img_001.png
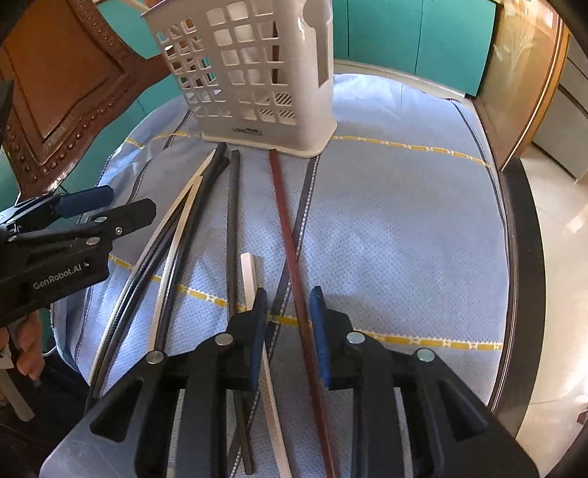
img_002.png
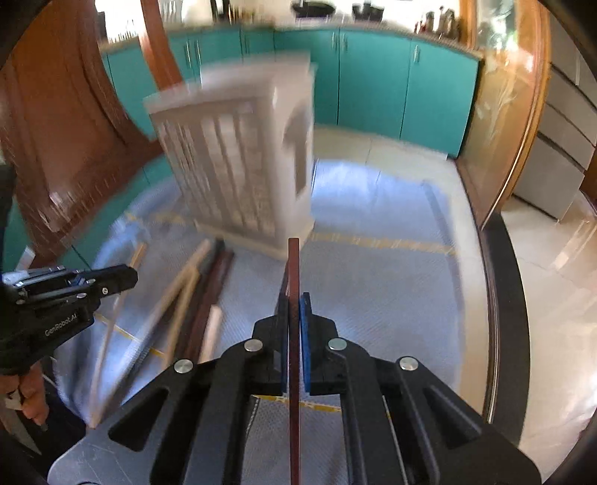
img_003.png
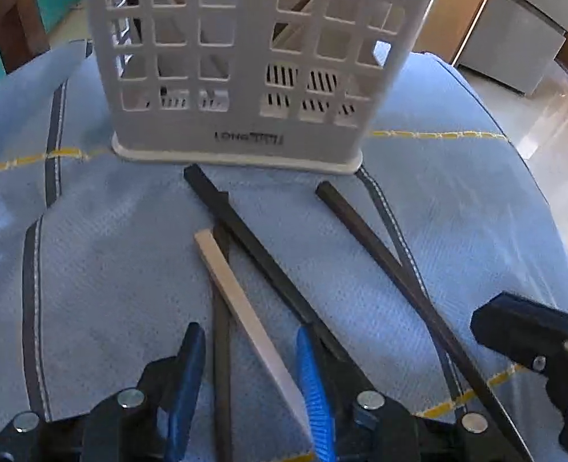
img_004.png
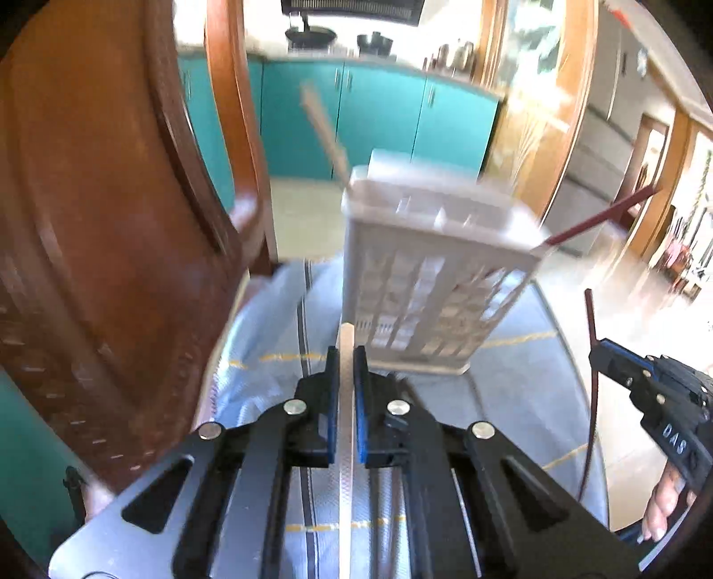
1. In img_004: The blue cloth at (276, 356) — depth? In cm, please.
23.2
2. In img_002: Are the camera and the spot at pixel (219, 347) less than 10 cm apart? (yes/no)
no
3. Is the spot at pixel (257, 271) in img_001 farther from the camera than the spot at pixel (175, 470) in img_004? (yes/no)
yes
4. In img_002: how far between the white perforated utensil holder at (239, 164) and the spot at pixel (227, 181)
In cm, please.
2.6
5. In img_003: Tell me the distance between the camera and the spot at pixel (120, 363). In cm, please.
11.1
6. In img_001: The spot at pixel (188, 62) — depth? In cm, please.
13.1
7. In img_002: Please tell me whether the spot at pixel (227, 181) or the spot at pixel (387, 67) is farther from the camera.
spot at pixel (387, 67)
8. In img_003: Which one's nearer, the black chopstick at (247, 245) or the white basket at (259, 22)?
white basket
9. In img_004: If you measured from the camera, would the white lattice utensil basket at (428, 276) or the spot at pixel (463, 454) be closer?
spot at pixel (463, 454)
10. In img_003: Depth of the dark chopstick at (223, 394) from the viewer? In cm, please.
11.3
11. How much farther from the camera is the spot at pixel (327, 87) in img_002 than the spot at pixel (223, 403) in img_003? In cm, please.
106.3
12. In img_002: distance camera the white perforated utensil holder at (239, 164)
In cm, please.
16.7
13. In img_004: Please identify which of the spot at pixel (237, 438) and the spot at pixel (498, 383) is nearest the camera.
spot at pixel (237, 438)
